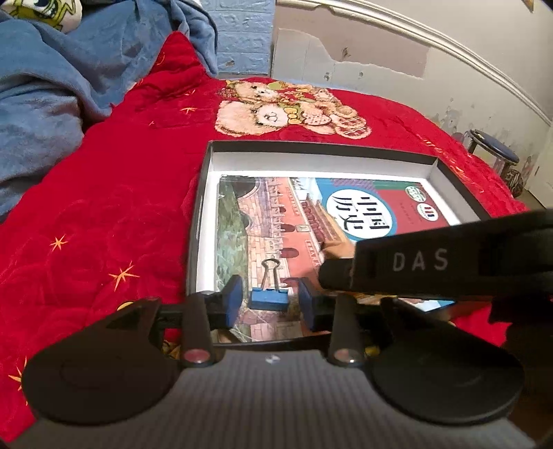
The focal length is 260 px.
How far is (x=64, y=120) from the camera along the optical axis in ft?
0.868

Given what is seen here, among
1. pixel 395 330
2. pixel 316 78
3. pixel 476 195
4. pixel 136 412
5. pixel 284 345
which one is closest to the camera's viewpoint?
pixel 136 412

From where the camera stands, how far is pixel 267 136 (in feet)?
1.257

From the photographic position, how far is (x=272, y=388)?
4.9 centimetres

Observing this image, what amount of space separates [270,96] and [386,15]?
76.3 cm

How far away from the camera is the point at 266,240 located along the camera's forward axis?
0.725 feet

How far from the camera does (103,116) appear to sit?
14.35 inches

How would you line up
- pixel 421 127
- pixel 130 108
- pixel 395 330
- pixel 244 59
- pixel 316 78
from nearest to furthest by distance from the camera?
1. pixel 395 330
2. pixel 130 108
3. pixel 421 127
4. pixel 244 59
5. pixel 316 78

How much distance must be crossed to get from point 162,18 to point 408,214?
64.6 cm

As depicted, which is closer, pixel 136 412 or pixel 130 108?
pixel 136 412

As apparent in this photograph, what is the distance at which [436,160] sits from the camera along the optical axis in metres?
0.323

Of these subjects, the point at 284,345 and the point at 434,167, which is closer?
the point at 284,345

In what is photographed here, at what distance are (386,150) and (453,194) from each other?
11.7 cm

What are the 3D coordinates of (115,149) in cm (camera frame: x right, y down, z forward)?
(-22.3, -10.0, 30.7)

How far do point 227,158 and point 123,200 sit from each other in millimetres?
123

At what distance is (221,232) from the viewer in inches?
8.68

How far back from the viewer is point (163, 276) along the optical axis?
18.5cm

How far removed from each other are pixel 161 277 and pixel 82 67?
445 millimetres

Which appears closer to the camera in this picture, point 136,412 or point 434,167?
point 136,412

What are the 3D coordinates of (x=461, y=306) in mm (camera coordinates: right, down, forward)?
(148, 69, 154)

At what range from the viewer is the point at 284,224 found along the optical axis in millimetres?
236

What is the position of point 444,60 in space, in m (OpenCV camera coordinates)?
(0.836, -0.778, 0.865)

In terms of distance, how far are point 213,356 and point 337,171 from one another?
0.281m
